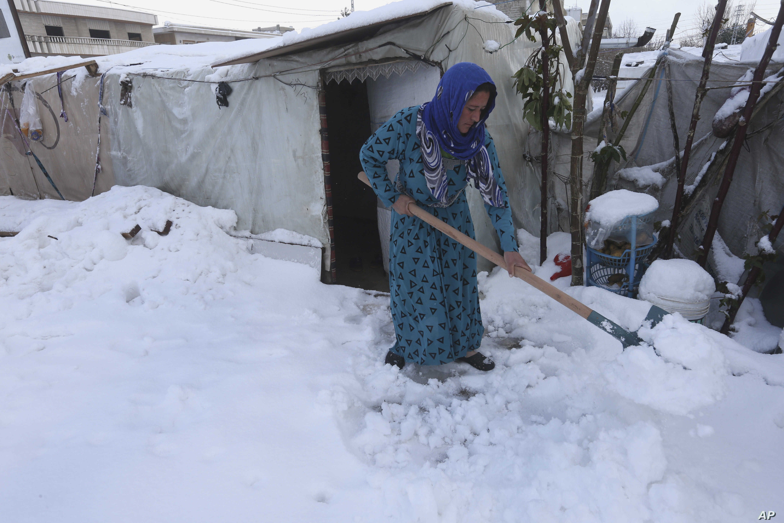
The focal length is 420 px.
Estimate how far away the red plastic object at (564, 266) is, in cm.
370.7
